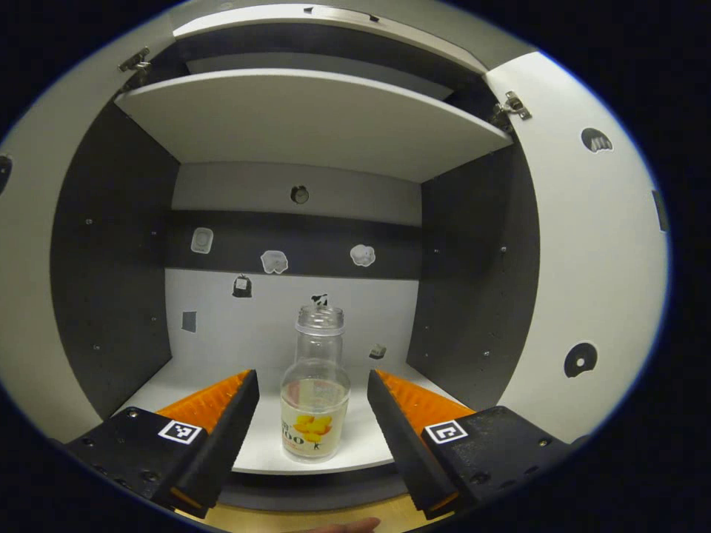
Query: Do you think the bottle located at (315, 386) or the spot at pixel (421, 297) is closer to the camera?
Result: The bottle located at (315, 386).
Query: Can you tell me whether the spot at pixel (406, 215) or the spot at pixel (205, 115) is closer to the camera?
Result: The spot at pixel (205, 115).
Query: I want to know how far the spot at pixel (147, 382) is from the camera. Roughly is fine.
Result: 22 centimeters.
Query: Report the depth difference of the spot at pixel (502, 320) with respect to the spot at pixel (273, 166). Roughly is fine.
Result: -11 centimeters.
